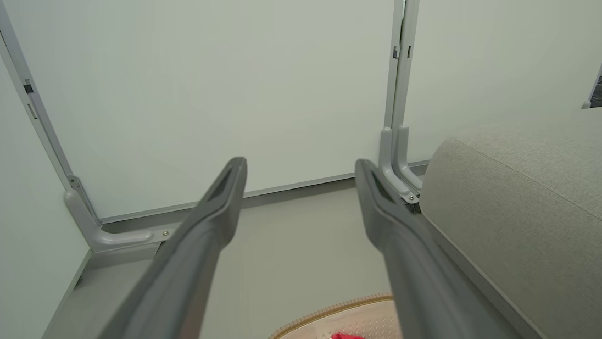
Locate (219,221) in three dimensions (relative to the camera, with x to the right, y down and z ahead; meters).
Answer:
(-0.024, 0.015, 0.080)

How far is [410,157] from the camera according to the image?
101.5 centimetres

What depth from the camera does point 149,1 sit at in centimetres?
57.7

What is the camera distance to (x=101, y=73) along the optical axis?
24.31 inches

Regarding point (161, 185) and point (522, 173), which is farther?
point (161, 185)

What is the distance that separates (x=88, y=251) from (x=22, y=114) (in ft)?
1.208

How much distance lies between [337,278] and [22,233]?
66.9 centimetres

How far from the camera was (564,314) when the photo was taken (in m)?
0.403

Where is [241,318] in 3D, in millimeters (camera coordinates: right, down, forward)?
(-134, 336, 620)

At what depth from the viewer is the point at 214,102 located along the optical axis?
0.728 meters

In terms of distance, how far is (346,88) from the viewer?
32.39 inches

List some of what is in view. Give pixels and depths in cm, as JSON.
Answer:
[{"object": "seat", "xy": [546, 221], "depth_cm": 42.5}]

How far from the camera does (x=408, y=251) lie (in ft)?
0.233

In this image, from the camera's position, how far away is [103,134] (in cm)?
68.5

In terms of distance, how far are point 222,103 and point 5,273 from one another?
55.7 cm

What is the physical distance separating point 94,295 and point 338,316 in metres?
0.623

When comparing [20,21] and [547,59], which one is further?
[547,59]

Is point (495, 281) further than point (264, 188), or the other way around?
point (264, 188)
